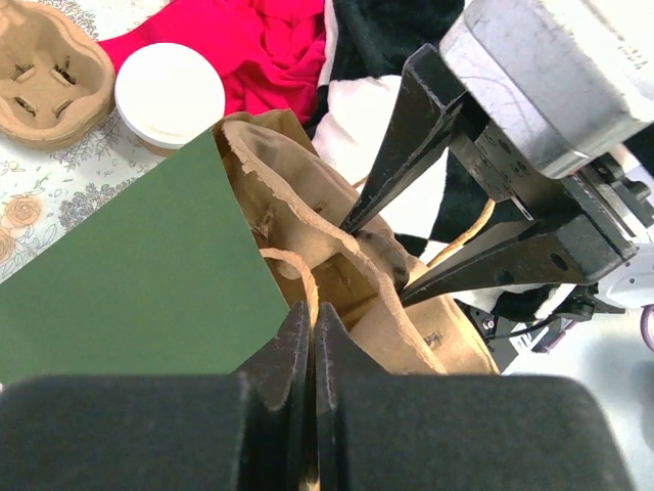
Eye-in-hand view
1. Of the surface at (194, 95) and the surface at (563, 61), which is a longer way from the camera?
The surface at (194, 95).
2. What's the depth of the surface at (379, 157) in this frame? Round it. Say it as you would aloud.
Nineteen centimetres.
3. Which lies at the greater depth: the surface at (423, 151) or the surface at (14, 208)?
The surface at (14, 208).
4. The surface at (517, 116) or the surface at (635, 302), which one's closer?
The surface at (517, 116).
5. Judging from the image, how far is the surface at (379, 157) from the surface at (635, 302)? Round it. Say it as you would aloud.
Forty-one centimetres.
